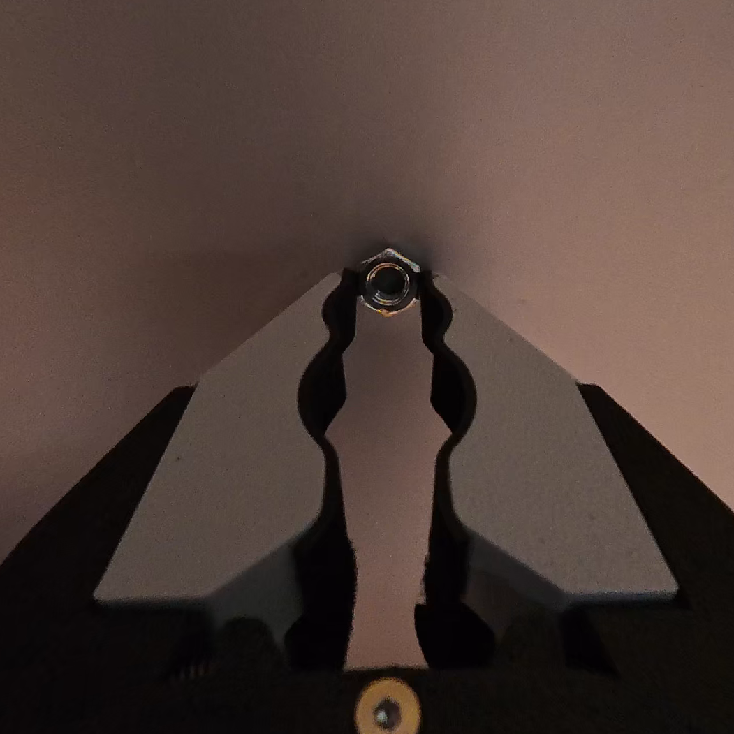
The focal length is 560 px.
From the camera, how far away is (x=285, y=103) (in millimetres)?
140

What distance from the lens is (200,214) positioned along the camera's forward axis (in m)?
0.154

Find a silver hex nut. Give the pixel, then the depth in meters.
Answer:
[386,283], 0.150 meters

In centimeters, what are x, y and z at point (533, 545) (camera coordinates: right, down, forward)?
(2.1, 2.1, 6.9)

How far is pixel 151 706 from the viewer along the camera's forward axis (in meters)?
0.054

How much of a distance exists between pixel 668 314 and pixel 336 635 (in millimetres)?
154

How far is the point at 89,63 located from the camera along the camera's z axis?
14.1cm

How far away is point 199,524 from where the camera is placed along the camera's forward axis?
0.074m

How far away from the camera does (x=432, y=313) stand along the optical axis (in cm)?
12.1

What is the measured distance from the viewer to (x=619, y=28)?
0.125m

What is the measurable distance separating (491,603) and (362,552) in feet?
0.410

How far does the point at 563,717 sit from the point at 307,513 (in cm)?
3.6

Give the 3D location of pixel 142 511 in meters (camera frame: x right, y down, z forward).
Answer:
(-0.029, 0.018, 0.076)

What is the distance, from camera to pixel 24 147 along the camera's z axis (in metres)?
0.151
